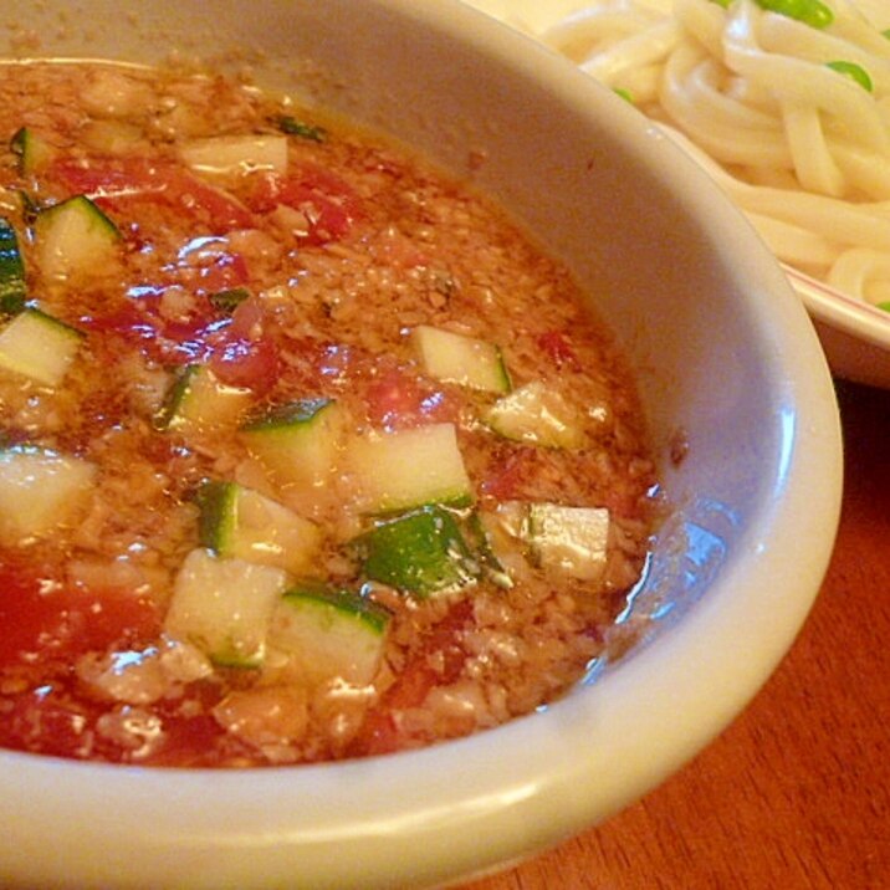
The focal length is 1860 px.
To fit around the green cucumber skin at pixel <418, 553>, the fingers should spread 0.011 m.
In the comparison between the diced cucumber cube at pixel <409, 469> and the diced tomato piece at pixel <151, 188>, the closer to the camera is the diced cucumber cube.
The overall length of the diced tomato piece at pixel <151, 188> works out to 0.025 m.
